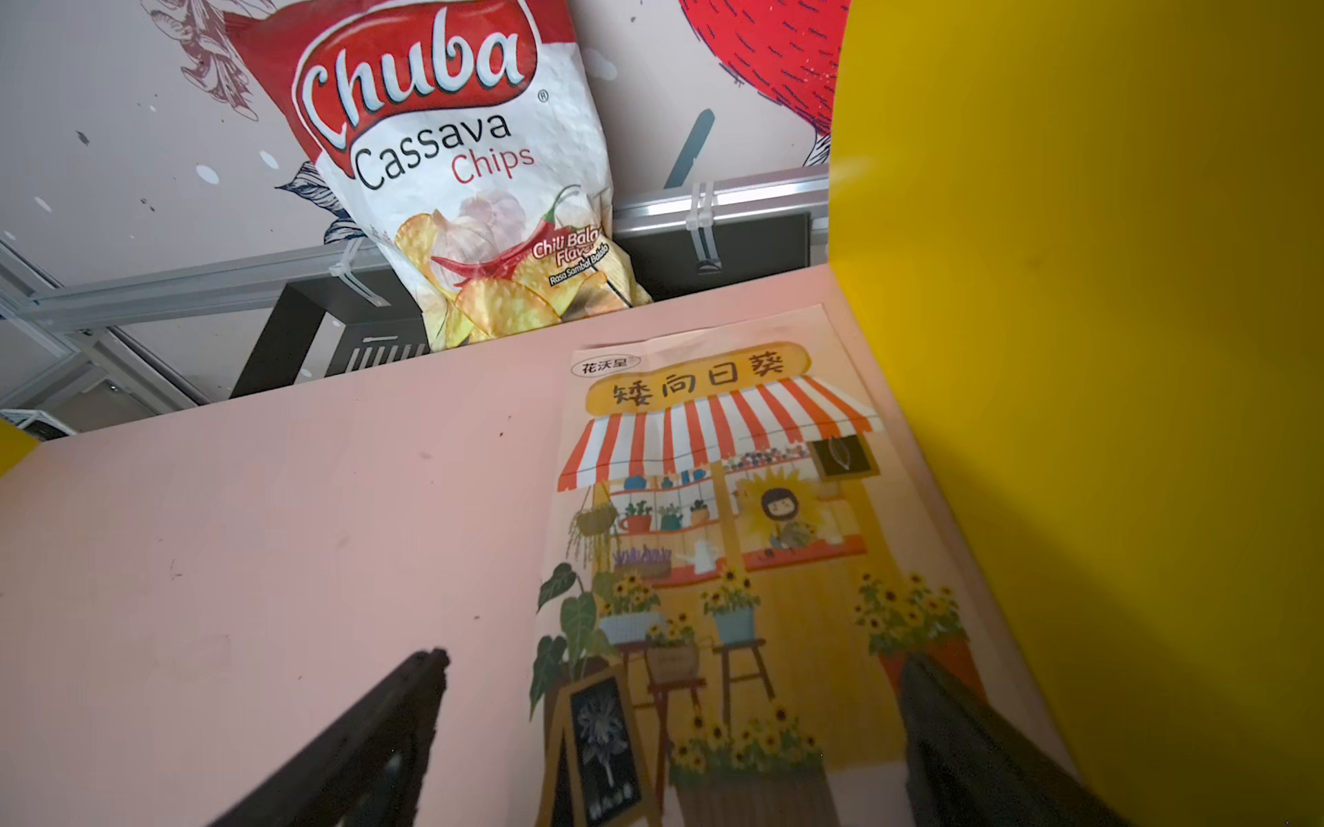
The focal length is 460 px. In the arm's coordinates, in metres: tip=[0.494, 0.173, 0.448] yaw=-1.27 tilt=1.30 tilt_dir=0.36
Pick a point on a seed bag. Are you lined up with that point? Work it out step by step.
Seed bag: at (716, 516)
Going straight down, the gripper lands at: (683, 708)
Offset right in the image ≈ 0.011 m
Offset up in the image ≈ 0.047 m
Image right, in the arm's axes = (cos(yaw), sin(yaw)) = (cos(-1.27), sin(-1.27)) = (0.296, -0.955)
Image up, in the arm's axes = (-sin(yaw), cos(yaw)) = (0.955, 0.296)
Move = offset right × image right + offset up × image up = 0.011 × (0.296, -0.955) + 0.047 × (0.955, 0.296) = (0.048, 0.003) m
Target = tip + move = (0.494, 0.173) + (0.048, 0.003) = (0.542, 0.176) m
Length of the move = √(0.048² + 0.003²) = 0.048 m
Lined up (within 0.02 m)? 0.048 ≥ 0.02, so no
